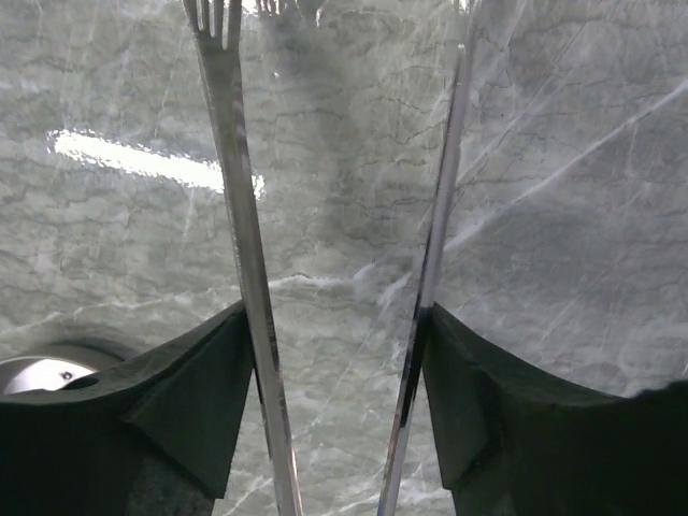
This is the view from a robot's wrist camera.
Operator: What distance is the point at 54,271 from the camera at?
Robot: 0.21 m or so.
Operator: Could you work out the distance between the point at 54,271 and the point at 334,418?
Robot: They're about 0.16 m apart.
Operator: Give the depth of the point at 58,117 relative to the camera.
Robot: The camera is 0.17 m from the point at 58,117.
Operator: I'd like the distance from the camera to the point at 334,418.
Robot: About 0.23 m from the camera.
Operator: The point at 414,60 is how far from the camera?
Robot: Its depth is about 0.15 m.
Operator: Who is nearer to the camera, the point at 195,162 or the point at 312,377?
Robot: the point at 195,162
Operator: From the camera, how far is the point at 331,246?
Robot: 0.18 m from the camera.
